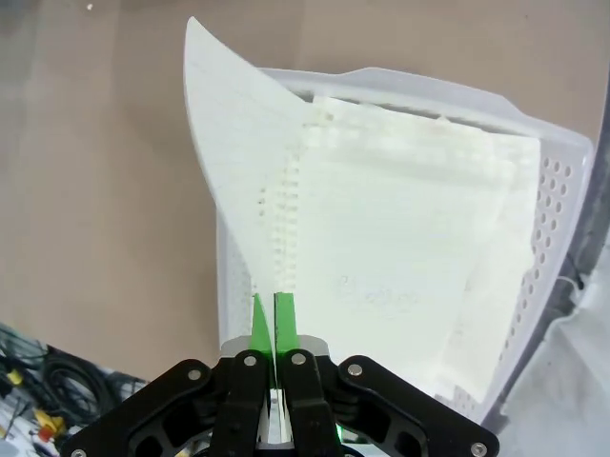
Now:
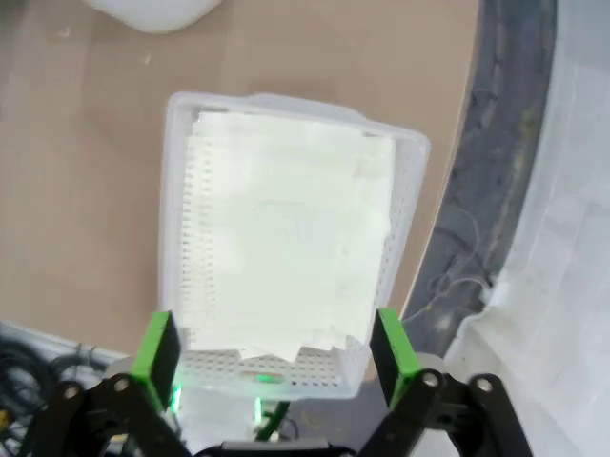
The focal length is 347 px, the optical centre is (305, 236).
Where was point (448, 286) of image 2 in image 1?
hidden
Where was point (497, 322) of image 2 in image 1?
[586, 325]
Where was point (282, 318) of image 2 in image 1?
hidden
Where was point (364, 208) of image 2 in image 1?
[500, 233]
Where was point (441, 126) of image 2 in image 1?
[582, 117]
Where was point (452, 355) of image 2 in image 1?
[537, 359]
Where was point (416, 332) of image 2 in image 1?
hidden
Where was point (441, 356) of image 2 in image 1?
[526, 359]
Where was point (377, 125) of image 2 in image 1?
[530, 117]
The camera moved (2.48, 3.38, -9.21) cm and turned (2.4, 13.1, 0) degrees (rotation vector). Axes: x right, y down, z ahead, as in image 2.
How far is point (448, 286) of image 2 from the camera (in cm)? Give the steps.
In image 1: hidden, so can't triangulate
Depth by eye ≈ 147.3 cm
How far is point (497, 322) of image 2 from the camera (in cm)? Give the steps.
In image 1: (586, 325)
Lens distortion: too large to triangulate
Depth by eye ≈ 134.1 cm
